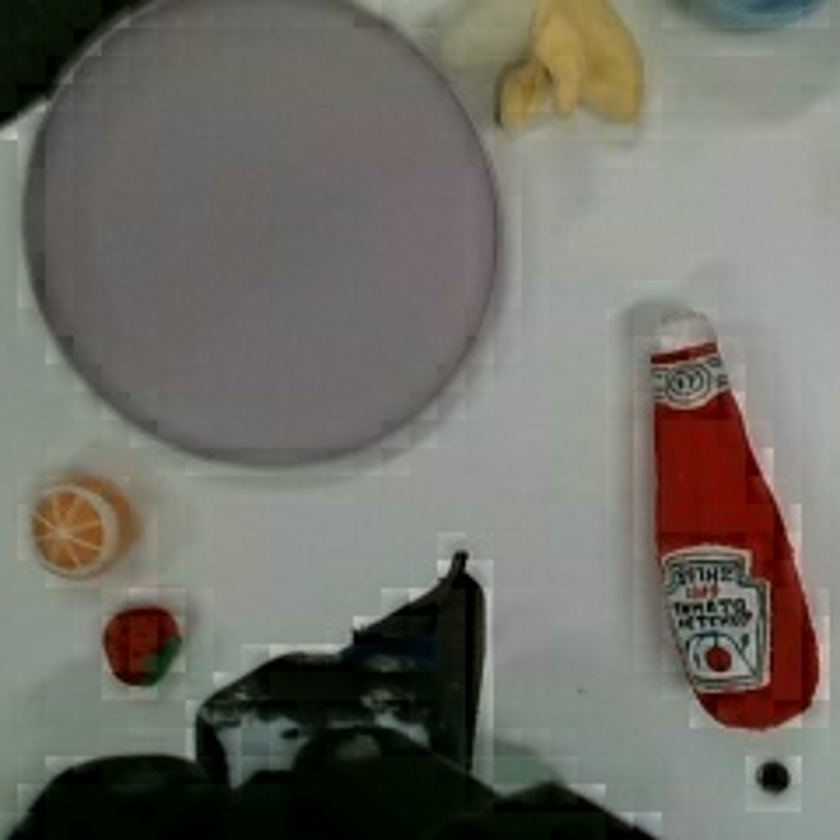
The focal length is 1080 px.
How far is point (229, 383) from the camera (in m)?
0.53
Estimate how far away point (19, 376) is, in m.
0.57
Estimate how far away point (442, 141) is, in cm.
53.1
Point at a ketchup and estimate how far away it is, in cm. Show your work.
Position in the image: (726, 558)
Opposite edges: (658, 538), (773, 508)
Apparent size = √((773 - 658)² + (538 - 508)²) = 119 px
Real size ≈ 5.9 cm
Depth = focal length × real size / apparent size = 1080 × 5.9 / 119 = 53.5 cm
